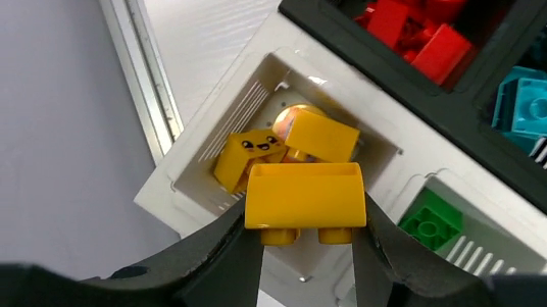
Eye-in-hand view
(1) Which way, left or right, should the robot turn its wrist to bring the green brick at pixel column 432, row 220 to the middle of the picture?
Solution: Right.
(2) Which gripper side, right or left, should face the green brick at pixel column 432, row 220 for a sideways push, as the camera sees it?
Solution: Right.
